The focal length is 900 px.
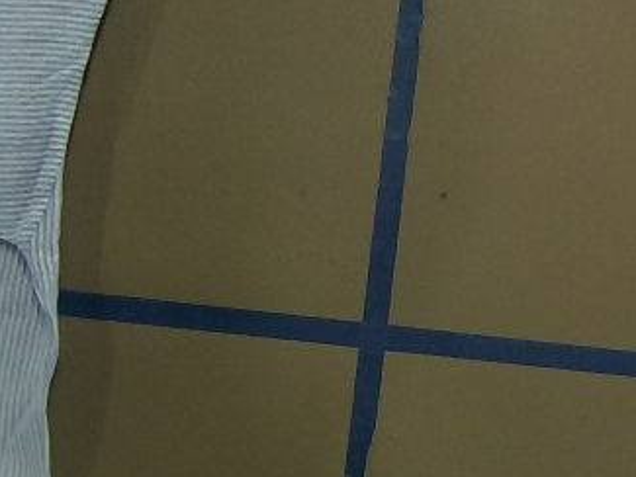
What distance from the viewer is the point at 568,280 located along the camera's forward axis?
34.7cm

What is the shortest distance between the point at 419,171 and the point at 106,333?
0.440ft

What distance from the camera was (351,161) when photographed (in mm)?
348

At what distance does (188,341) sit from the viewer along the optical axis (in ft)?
1.14

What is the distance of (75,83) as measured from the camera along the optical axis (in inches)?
13.34

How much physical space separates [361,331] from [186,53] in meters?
0.13

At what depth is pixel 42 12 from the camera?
341mm

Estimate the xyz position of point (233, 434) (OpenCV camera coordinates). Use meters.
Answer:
(-0.032, 0.074, 0.347)

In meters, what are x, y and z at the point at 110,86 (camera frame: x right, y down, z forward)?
(-0.079, -0.058, 0.348)

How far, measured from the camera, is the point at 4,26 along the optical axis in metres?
0.34

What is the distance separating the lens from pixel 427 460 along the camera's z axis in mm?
347

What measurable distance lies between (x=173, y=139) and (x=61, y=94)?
1.71 inches

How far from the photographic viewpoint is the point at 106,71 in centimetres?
34.8

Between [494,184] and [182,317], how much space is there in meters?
0.13

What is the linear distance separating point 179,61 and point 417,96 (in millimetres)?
93

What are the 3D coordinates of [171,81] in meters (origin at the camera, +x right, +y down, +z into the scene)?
(-0.056, -0.060, 0.348)

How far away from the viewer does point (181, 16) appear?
13.71 inches

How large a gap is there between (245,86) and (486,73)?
0.307 feet
